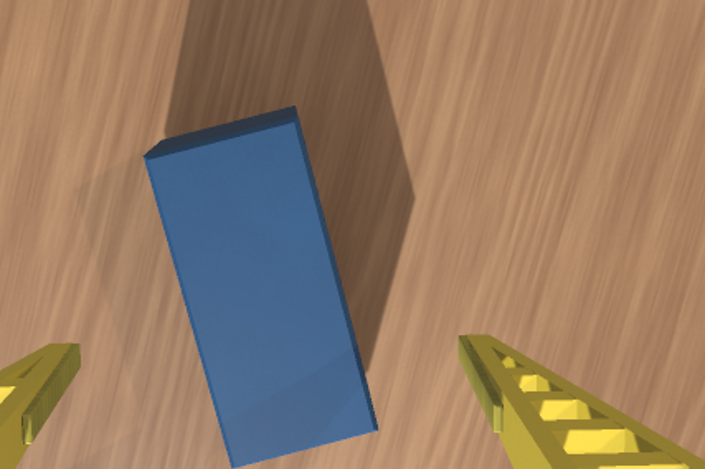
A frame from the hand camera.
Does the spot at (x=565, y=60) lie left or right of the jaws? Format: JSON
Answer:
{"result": "right"}
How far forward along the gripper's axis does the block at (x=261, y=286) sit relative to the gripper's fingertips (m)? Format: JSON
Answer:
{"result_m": 0.025}
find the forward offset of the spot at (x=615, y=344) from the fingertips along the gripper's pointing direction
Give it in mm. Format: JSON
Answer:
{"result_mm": 57}
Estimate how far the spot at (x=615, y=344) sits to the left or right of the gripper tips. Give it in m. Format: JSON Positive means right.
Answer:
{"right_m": 0.092}
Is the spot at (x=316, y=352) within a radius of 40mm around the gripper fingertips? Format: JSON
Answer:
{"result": true}
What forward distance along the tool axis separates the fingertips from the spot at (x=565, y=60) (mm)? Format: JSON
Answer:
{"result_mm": 58}
